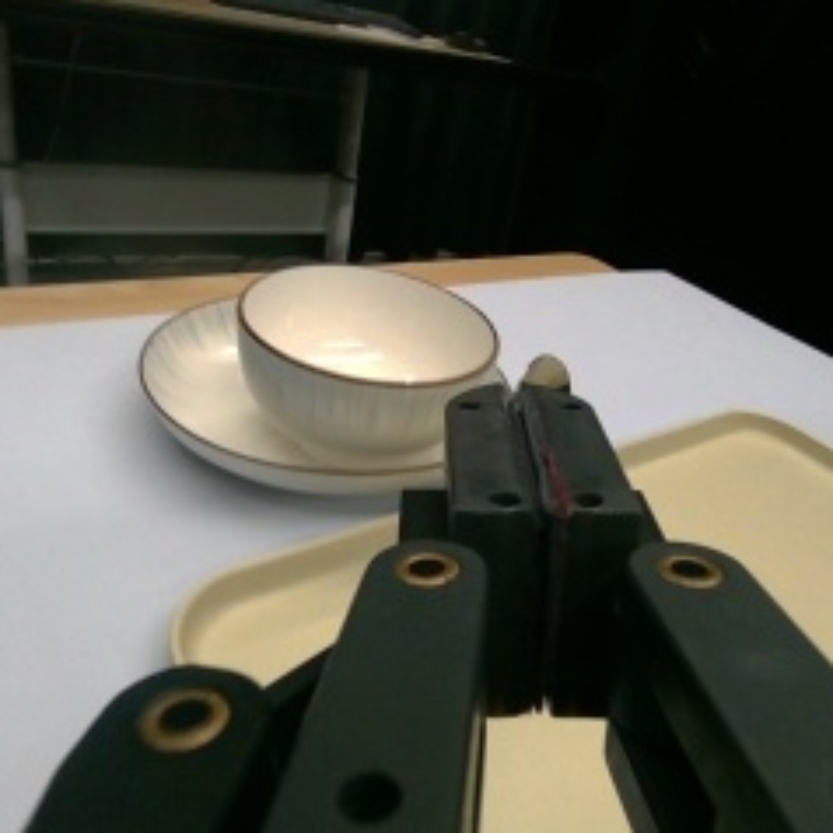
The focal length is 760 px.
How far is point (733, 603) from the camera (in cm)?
6.7
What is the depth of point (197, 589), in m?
0.263
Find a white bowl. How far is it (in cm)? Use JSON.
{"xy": [362, 341], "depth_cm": 38.2}
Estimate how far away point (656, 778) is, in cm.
7.0
